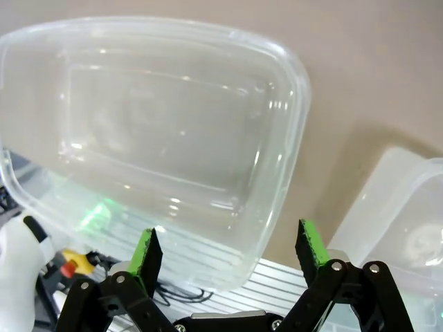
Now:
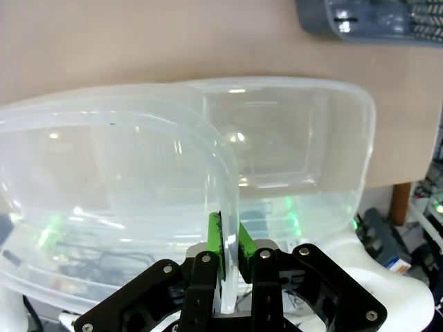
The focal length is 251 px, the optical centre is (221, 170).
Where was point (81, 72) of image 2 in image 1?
[345, 64]
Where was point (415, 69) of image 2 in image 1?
out of view
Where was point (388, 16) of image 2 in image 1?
out of view
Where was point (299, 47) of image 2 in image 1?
out of view
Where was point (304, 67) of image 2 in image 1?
out of view
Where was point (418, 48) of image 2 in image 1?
out of view
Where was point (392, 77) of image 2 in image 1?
out of view
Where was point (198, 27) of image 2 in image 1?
out of view
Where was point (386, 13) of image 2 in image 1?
out of view
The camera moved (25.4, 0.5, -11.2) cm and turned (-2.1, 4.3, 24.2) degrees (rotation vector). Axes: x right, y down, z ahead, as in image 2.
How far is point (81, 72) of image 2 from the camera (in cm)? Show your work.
In image 1: (345, 64)
Lens distortion: too large to triangulate
Estimated depth ≈ 31.0 cm
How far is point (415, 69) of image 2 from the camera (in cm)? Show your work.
In image 1: out of view, so can't triangulate
Estimated depth ≈ 30.5 cm
